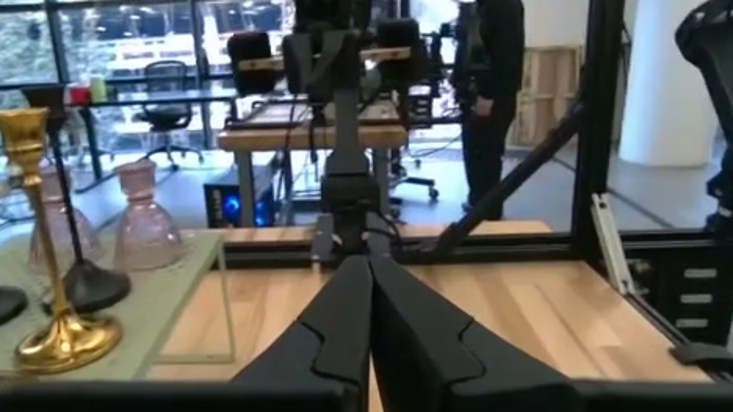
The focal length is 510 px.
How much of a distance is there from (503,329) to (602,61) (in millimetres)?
412

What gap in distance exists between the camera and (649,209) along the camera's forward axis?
10.994 feet

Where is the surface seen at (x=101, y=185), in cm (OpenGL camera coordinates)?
(-236.2, 17.9, -431.1)

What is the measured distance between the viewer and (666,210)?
10.862 feet

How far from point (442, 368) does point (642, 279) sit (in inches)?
35.40

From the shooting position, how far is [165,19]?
169.53 inches

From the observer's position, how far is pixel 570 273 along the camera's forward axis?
2.610 feet

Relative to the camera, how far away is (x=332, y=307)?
3.12 inches

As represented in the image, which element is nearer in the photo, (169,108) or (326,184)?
(326,184)

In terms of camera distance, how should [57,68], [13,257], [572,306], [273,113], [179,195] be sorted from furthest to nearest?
1. [57,68]
2. [179,195]
3. [273,113]
4. [572,306]
5. [13,257]

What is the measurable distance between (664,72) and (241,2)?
343.8 cm

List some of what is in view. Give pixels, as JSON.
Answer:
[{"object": "person", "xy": [491, 49]}]

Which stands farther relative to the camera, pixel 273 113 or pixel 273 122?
pixel 273 113

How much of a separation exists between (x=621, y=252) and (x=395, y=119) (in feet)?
5.40

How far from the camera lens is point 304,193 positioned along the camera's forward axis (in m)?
3.29

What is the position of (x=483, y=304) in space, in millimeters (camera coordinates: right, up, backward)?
(156, -134, -707)

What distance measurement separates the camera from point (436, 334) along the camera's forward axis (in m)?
0.07

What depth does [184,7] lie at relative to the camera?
4.29 metres
